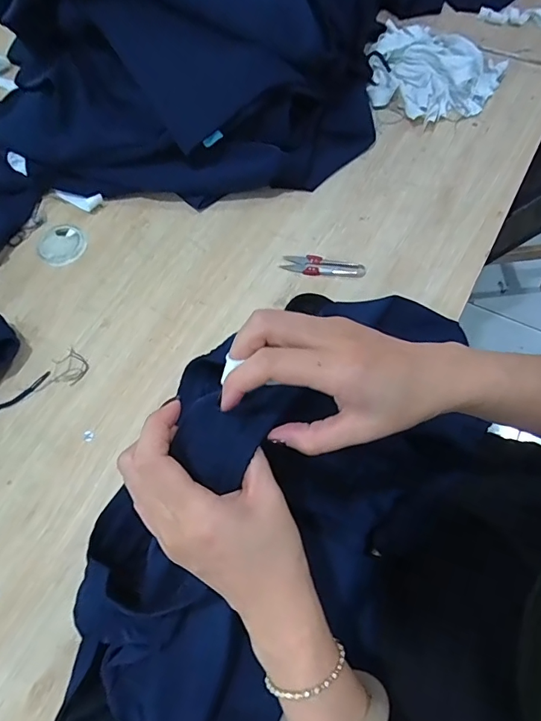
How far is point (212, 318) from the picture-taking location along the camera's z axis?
54.2 centimetres

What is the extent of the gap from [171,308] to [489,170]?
46.5 centimetres

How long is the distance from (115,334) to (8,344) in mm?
114

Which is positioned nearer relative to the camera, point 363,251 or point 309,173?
point 363,251

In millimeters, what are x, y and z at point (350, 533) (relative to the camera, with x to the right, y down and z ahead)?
(78, 167, 422)

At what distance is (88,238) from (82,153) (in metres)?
0.113

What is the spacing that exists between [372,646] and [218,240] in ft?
1.583

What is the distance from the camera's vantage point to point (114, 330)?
1.799ft

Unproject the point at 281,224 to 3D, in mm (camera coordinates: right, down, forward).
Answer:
(16, -177, 593)

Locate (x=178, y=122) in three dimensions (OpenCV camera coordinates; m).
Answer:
(-0.112, -0.290, 0.561)

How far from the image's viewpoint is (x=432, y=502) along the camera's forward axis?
0.423 meters

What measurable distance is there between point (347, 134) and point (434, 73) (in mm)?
165

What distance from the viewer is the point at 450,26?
28.07 inches

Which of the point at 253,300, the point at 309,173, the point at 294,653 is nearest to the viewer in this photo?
the point at 294,653

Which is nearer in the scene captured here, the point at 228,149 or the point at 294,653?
the point at 294,653

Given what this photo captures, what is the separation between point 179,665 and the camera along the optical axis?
1.173ft

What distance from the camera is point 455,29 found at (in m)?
0.707

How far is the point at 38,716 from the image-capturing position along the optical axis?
0.385 meters

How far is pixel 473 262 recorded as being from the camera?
0.538 meters

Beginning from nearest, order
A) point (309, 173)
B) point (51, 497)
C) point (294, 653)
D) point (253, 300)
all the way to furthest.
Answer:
1. point (294, 653)
2. point (51, 497)
3. point (253, 300)
4. point (309, 173)

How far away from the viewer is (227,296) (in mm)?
553

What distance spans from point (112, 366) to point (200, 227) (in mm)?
217

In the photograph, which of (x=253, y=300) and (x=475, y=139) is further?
(x=475, y=139)
